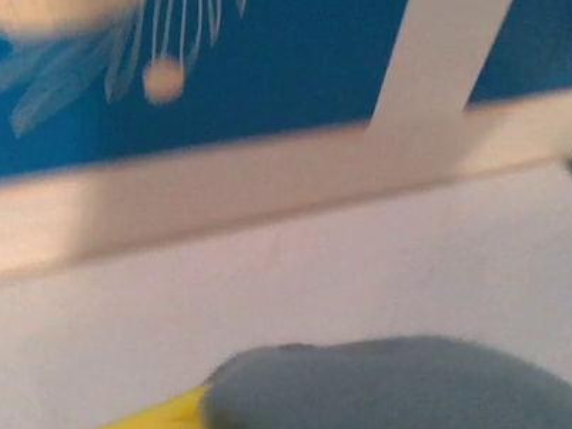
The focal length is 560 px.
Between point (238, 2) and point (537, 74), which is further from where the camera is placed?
point (537, 74)

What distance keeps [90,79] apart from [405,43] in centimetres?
29.9

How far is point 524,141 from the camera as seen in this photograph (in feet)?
2.490

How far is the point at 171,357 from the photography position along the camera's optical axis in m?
0.530

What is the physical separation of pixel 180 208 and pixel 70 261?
12.9 centimetres

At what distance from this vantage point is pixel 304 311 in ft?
1.924

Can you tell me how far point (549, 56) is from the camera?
65.1 centimetres

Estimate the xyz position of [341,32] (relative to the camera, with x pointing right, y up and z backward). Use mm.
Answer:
(50, 165, -507)

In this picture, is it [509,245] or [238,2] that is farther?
[509,245]

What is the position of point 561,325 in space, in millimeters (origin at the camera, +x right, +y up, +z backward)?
(294, -119, -620)

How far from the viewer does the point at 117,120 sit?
0.479 meters

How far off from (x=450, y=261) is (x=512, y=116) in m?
0.202

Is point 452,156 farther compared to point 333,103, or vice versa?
point 452,156

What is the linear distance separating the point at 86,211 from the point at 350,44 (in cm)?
29.9

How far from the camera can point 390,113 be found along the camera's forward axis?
612 mm

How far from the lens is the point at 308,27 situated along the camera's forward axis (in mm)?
489

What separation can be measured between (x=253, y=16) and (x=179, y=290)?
0.285 metres

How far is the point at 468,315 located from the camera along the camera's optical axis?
61.3cm

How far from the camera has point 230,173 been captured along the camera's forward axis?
22.86 inches

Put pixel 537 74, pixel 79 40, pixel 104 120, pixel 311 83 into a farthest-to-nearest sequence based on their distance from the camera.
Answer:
pixel 537 74
pixel 311 83
pixel 104 120
pixel 79 40

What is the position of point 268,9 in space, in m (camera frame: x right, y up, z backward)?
(-0.015, 0.170, -0.460)

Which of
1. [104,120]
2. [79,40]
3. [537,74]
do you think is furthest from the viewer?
[537,74]

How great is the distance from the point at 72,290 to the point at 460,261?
1.419 ft
